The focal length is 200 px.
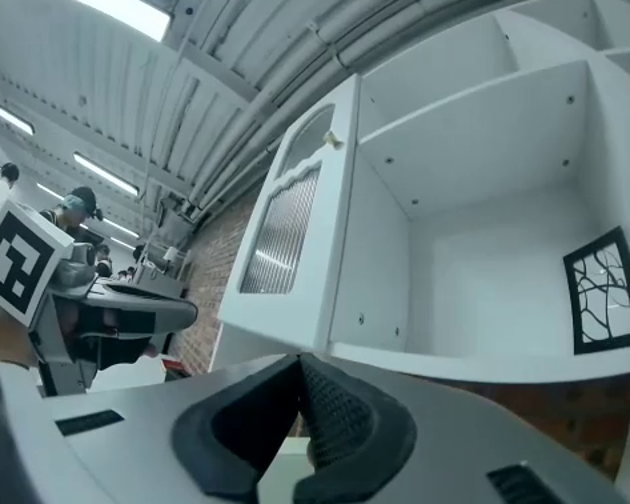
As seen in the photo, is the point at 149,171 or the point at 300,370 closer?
the point at 300,370

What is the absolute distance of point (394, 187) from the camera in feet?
1.261

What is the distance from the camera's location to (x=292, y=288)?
25.4 cm

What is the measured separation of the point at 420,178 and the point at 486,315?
27.2cm

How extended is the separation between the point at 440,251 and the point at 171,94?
2.368 meters

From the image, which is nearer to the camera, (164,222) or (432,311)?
(432,311)

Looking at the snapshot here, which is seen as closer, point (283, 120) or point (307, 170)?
point (307, 170)

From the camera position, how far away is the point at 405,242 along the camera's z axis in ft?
1.362

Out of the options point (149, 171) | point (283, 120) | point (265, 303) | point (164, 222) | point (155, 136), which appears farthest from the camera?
point (164, 222)

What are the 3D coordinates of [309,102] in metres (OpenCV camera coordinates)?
(-0.023, -0.928, 1.081)

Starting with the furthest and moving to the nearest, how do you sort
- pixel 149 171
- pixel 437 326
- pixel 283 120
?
pixel 149 171 → pixel 283 120 → pixel 437 326

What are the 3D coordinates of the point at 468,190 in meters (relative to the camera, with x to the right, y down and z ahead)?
(0.303, -0.122, 0.339)

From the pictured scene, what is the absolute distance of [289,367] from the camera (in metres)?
0.095

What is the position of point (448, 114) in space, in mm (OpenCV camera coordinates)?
(192, -195, 227)

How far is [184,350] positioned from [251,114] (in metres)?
1.865

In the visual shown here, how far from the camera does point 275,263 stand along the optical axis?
32.5 cm

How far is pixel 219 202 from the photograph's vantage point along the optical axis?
235.6 cm

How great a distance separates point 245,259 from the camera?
404 millimetres

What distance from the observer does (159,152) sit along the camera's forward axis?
2.050 metres

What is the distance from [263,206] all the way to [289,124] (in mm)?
1124

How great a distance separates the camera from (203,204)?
7.518 ft

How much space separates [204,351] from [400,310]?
1255mm

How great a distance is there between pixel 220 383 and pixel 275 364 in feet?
0.102
